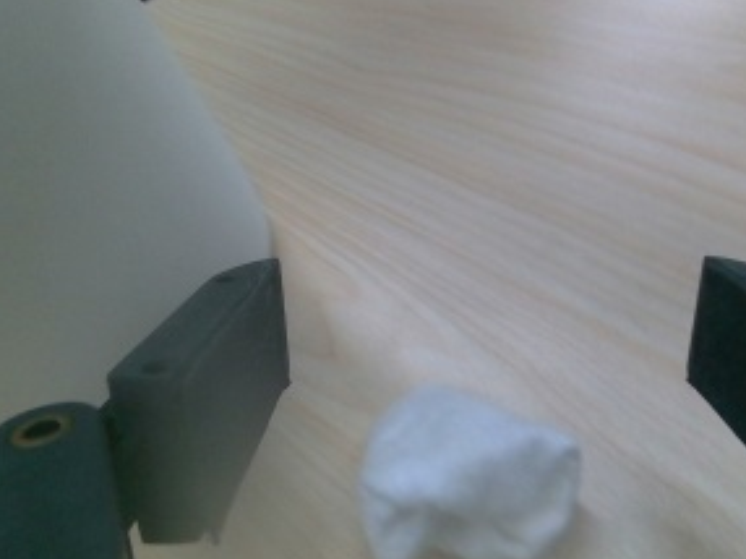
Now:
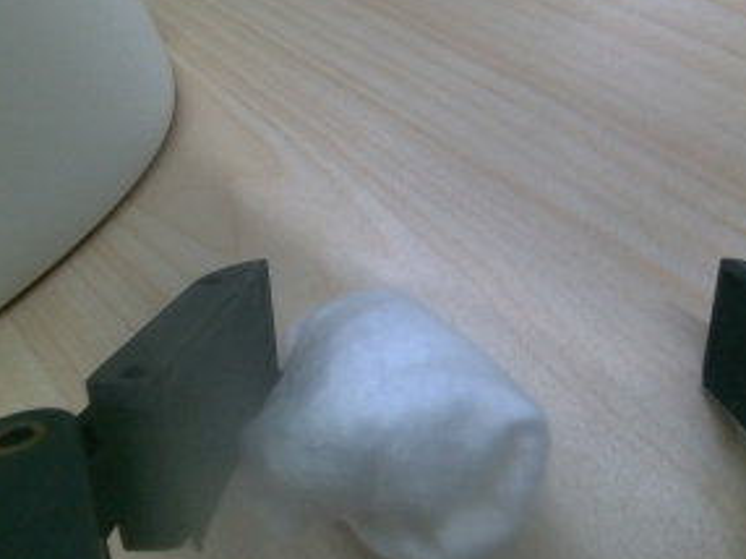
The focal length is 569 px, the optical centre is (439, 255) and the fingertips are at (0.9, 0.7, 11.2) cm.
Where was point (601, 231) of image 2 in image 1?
[600, 321]
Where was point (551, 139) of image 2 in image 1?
[558, 256]
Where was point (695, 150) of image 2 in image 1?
[664, 257]
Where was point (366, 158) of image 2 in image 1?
[421, 278]
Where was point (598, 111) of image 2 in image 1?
[591, 232]
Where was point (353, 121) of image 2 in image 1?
[407, 251]
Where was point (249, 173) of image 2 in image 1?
[334, 297]
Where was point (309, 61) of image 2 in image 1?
[368, 206]
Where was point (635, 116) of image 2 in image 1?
[619, 234]
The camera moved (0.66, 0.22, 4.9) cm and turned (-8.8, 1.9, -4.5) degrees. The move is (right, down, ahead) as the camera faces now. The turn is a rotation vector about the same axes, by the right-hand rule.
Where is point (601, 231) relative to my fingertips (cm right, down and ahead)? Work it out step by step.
In image 1: (600, 321)
Lens distortion: small
Corrected for the turn = (600, 321) rotated by (8.8, -1.9, 4.5) degrees = (577, 245)
Disparity in x = 577 - 601 = -24 px
Pixels from centre = 577 - 439 = 138 px
Depth = (focal length * move right - pixels from centre * move ahead) / disparity = (569 * 0.66 - 138 * 4.9) / (-24) = (375.54 - 676.2) / (-24) = -300.66 / (-24) = 12.5 cm
Right of the camera = (x - centre x) * depth / focal length = (601 - 439) * 12.5 / 569 = 3.6 cm
Down from the camera = (y - centre y) * depth / focal length = (231 - 255) * 12.5 / 569 = -0.5 cm
From the fingertips = (right, down, depth) - fingertips = (3.6, -0.5, 12.5) - (0.9, 0.7, 11.2) = (2.7, -1.2, 1.3) cm
Is that point where the fingertips would close? no
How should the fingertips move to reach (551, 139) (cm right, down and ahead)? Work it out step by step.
In image 1: (558, 256)
Lens distortion: small
Corrected for the turn = (558, 256) rotated by (8.8, -1.9, 4.5) degrees = (543, 177)
Disparity in y = 177 - 139 = 38 px
Pixels from centre = 177 - 255 = -78 px
Depth = (focal length * move down - pixels from centre * move ahead) / disparity = (569 * 0.22 - (-78) * 4.9) / 38 = (125.18 - (-382.2)) / 38 = 507.38 / 38 = 13.4 cm
Right of the camera = (x - centre x) * depth / focal length = (551 - 439) * 13.4 / 569 = 2.6 cm
Down from the camera = (y - centre y) * depth / focal length = (139 - 255) * 13.4 / 569 = -2.7 cm
From the fingertips = (right, down, depth) - fingertips = (2.6, -2.7, 13.4) - (0.9, 0.7, 11.2) = (1.7, -3.4, 2.2) cm
Is that point where the fingertips would close? no
